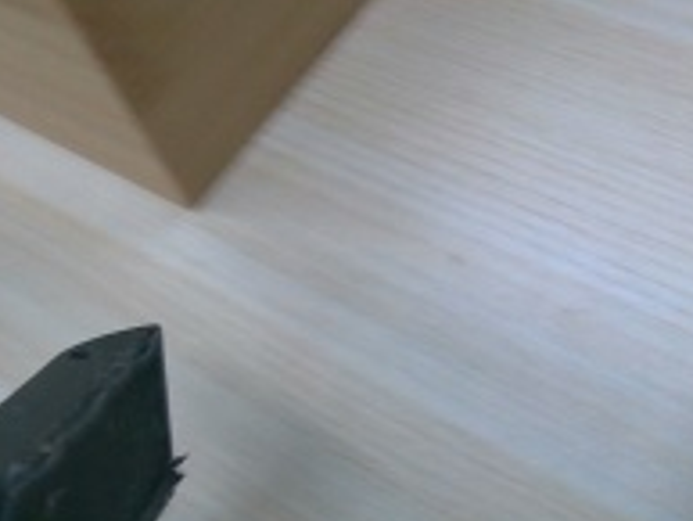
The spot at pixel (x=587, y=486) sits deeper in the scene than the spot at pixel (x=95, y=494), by 29 millimeters.
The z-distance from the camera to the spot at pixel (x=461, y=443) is 108 millimeters.
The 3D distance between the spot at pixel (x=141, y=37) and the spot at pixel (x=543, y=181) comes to 65 millimeters.
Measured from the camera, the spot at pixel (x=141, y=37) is 116 millimeters away.
